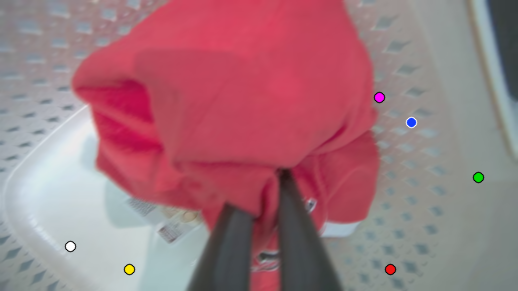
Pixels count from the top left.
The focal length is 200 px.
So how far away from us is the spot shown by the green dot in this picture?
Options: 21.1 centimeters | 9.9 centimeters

9.9 centimeters

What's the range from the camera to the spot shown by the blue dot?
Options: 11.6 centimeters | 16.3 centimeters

11.6 centimeters

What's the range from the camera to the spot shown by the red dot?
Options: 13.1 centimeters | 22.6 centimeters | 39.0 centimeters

13.1 centimeters

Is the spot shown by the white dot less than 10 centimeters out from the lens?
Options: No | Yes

No

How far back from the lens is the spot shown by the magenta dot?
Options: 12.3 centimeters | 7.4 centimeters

12.3 centimeters

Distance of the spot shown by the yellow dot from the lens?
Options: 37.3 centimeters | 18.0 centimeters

18.0 centimeters

